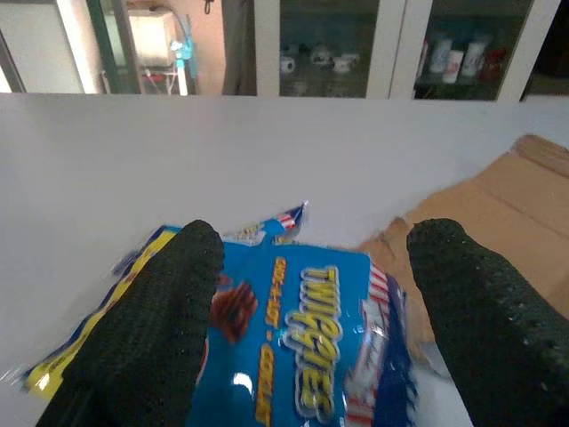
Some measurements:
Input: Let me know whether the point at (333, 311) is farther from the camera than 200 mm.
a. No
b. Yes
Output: a
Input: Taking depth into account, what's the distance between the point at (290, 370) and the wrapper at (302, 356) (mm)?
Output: 8 mm
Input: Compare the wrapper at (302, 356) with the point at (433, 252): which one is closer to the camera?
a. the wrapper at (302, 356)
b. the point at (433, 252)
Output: b
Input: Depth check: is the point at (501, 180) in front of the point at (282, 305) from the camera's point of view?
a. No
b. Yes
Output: a
